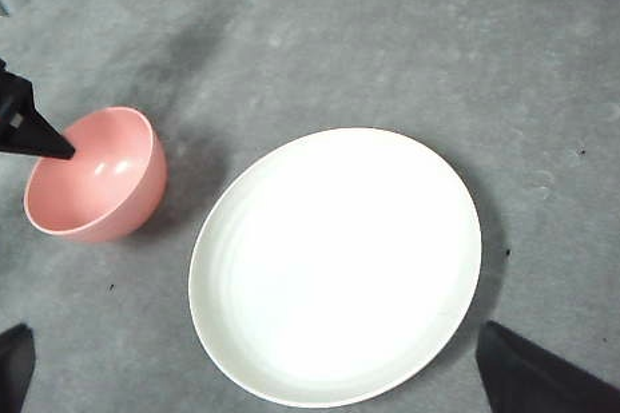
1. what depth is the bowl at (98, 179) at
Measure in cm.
~54.2 cm
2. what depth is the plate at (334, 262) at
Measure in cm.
~41.5 cm
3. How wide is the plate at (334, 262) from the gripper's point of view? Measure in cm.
~19.8 cm
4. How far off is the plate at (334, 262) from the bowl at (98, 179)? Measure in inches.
~9.5 in
